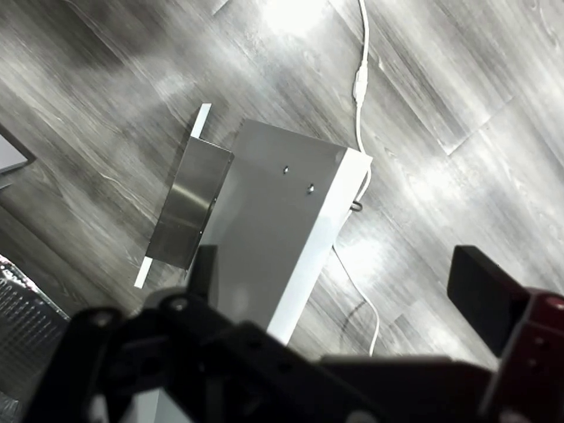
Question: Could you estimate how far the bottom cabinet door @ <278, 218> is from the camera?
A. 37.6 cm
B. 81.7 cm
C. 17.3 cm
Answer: A.

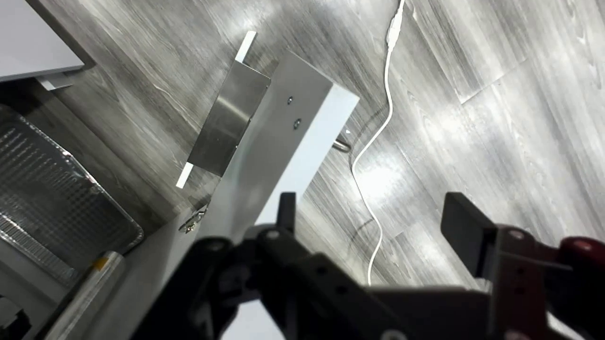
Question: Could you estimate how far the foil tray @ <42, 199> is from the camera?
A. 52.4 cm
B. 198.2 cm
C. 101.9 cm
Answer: C.

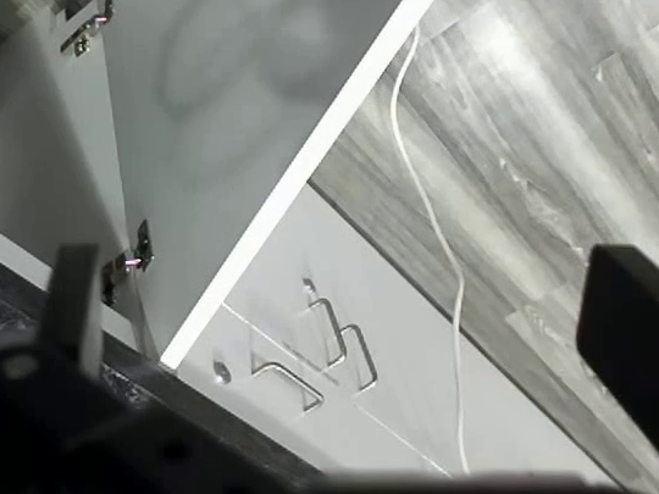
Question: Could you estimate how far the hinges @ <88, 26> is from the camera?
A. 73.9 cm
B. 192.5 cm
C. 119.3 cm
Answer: C.

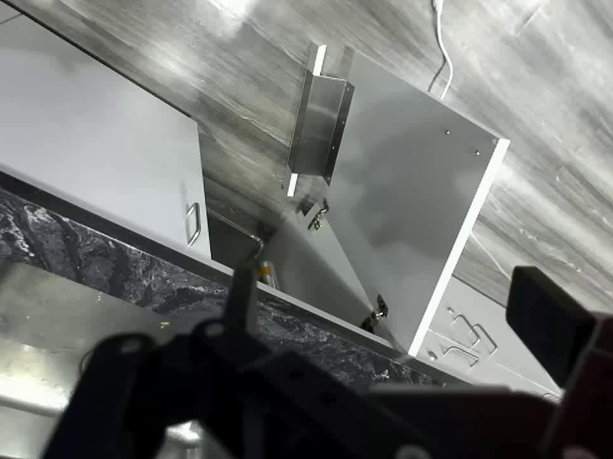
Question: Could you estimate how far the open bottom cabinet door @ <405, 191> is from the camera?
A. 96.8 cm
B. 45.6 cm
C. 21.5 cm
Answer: A.

